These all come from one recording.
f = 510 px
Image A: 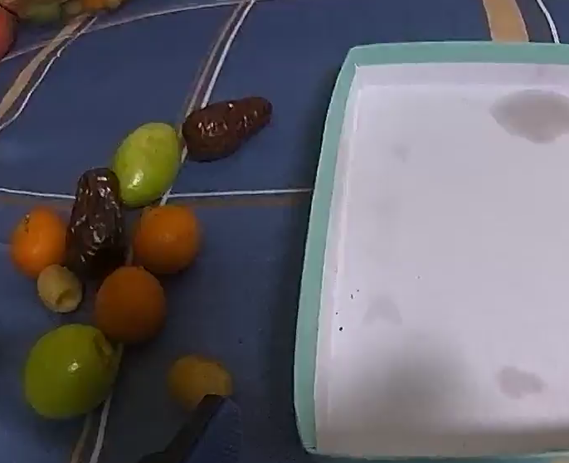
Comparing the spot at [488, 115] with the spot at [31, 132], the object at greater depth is the spot at [31, 132].
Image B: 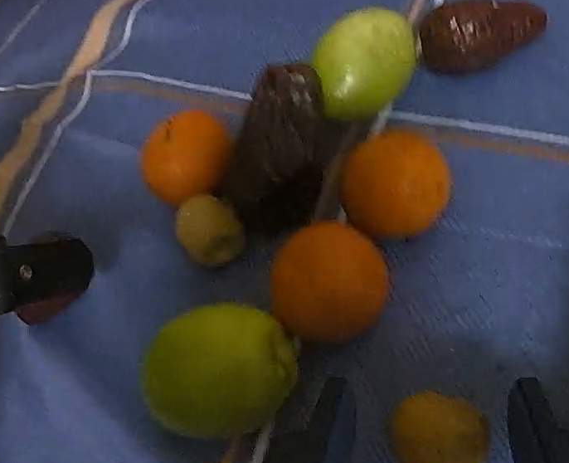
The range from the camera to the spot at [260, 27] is 25.8 cm.
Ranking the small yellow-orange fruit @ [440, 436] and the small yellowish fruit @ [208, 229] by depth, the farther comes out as the small yellowish fruit.
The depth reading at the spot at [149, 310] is 19.2 cm.
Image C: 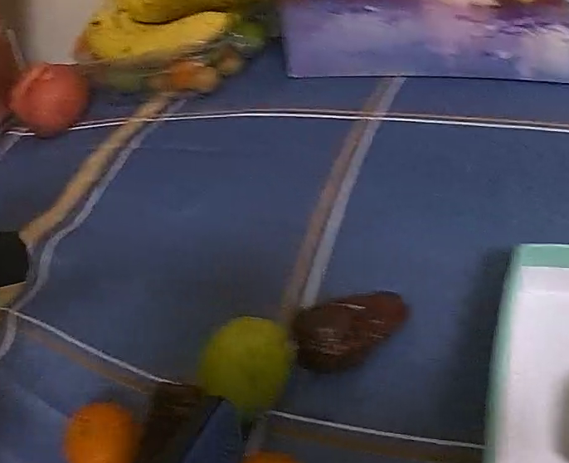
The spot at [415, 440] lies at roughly 19.3 cm from the camera.
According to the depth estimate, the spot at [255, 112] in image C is 41.1 cm from the camera.
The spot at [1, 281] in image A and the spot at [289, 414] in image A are 21.0 cm apart.
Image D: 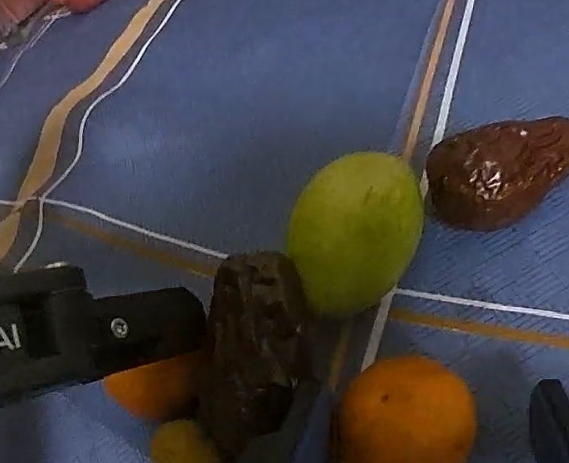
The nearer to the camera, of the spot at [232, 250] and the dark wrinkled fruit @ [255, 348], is the dark wrinkled fruit @ [255, 348].
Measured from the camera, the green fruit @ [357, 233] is 13.6 cm away.
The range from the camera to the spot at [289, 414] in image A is 19.8 cm.
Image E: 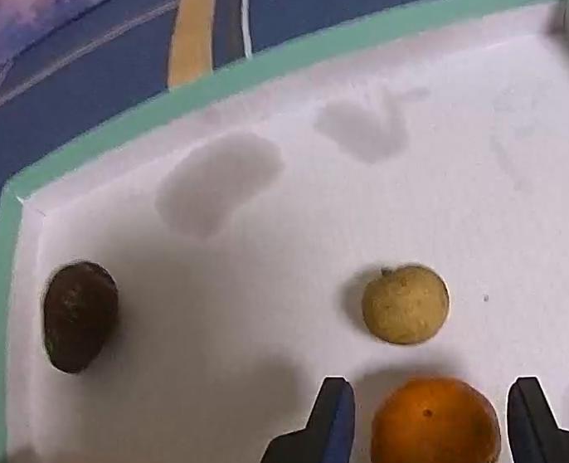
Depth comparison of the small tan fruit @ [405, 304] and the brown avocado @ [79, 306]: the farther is the brown avocado.
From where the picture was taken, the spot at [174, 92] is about 22.0 cm away.
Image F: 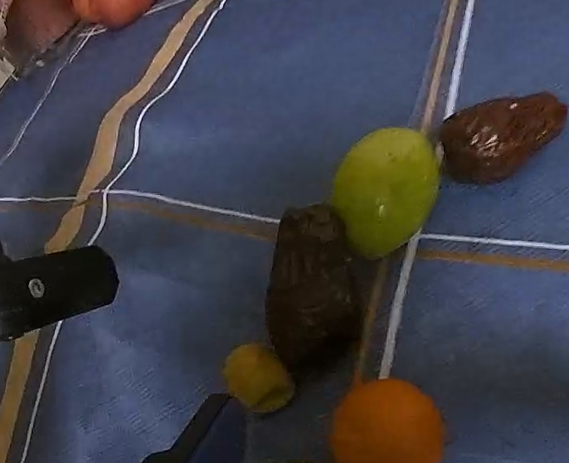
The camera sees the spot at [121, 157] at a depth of 32.7 cm.
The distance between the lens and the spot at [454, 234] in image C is 26.3 cm.
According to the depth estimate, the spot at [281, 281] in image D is 13.2 cm from the camera.
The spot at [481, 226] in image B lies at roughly 15.6 cm from the camera.
